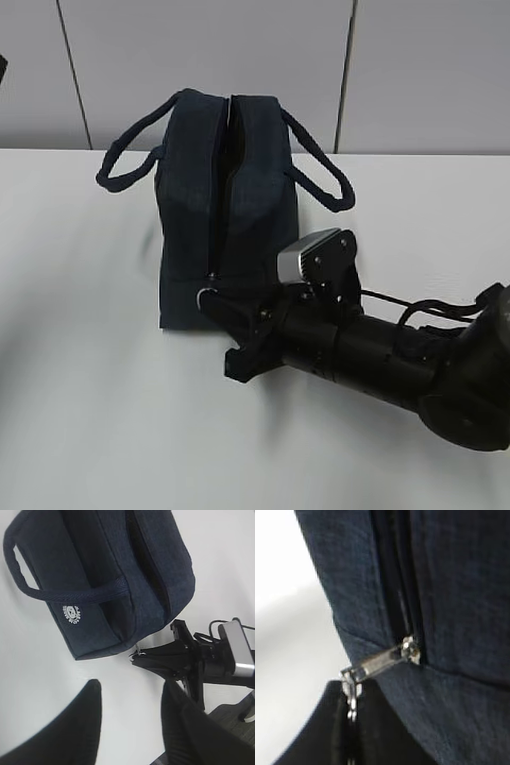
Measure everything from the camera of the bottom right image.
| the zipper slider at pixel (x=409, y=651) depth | 127 mm |
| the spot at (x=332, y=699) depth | 103 mm |
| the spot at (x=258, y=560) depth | 492 mm |
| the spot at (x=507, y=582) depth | 91 mm |
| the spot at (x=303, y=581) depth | 410 mm |
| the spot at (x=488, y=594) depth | 95 mm |
